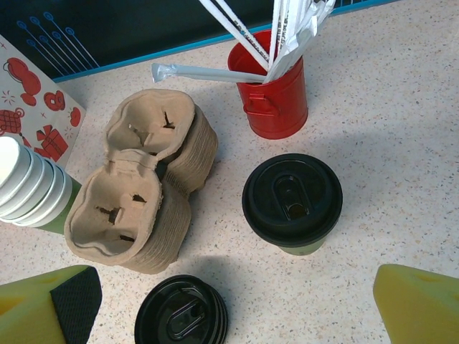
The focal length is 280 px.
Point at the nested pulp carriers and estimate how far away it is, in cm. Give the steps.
Location: (140, 186)
Edges: (110, 265), (180, 91)
Size in pixels = √((180 - 110)² + (265 - 91)²) = 188 px
Real size ≈ 20.9 cm
Distance = focal length · real size / size in pixels = 280 · 20.9 / 188 = 31.1 cm
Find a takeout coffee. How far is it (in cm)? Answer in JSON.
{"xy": [292, 201], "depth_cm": 24.1}
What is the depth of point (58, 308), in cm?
7.3
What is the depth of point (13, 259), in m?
0.458
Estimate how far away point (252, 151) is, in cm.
42.0
